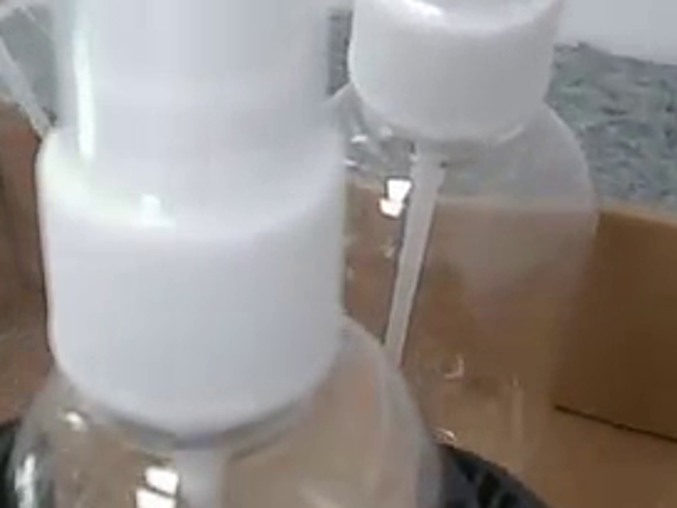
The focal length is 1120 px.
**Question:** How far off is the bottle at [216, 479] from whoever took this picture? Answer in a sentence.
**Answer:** The distance between the camera and the bottle at [216, 479] comes out to 9.8 cm.

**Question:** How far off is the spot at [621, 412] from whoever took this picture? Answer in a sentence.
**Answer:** The distance between the camera and the spot at [621, 412] comes out to 22.5 cm.

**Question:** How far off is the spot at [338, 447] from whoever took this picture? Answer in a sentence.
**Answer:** The distance between the camera and the spot at [338, 447] comes out to 10.5 cm.

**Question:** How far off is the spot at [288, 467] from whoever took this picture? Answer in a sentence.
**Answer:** The distance between the camera and the spot at [288, 467] comes out to 10.1 cm.

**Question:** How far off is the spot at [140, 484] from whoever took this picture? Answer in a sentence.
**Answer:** The distance between the camera and the spot at [140, 484] comes out to 9.8 cm.

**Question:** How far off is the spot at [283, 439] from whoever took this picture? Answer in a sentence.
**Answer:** The distance between the camera and the spot at [283, 439] comes out to 10.0 cm.

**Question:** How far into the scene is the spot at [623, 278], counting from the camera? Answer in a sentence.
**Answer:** Seen from the camera, the spot at [623, 278] lies at a depth of 20.6 cm.

